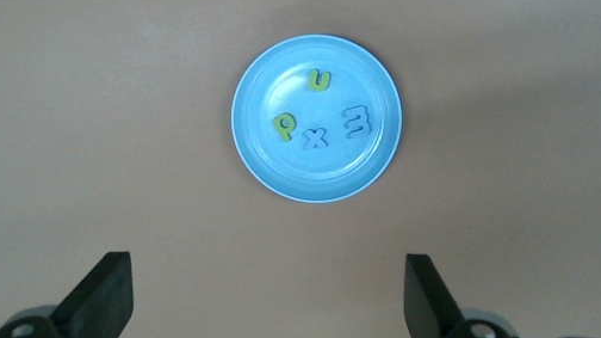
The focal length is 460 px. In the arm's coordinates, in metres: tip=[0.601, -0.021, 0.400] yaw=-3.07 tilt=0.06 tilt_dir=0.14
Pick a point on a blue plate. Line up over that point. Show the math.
Blue plate: pixel (315, 105)
Where the gripper would land: (308, 125)
Offset right in the picture ~ 0.010 m
Offset up in the picture ~ 0.024 m
Picture right, in the arm's axes = (cos(yaw), sin(yaw)) = (cos(-3.07), sin(-3.07)) = (-0.997, -0.072)
Picture up, in the arm's axes = (-sin(yaw), cos(yaw)) = (0.072, -0.997)
Move = offset right * picture right + offset up * picture up = 0.010 * (-0.997, -0.072) + 0.024 * (0.072, -0.997) = (-0.008, -0.025) m
Target = tip + move = (0.601, -0.021) + (-0.008, -0.025) = (0.593, -0.046) m
Distance to move = sqrt((-0.008)**2 + (-0.025)**2) = 0.026 m
Already lined up (within 0.02 m)? 0.026 >= 0.02, so no
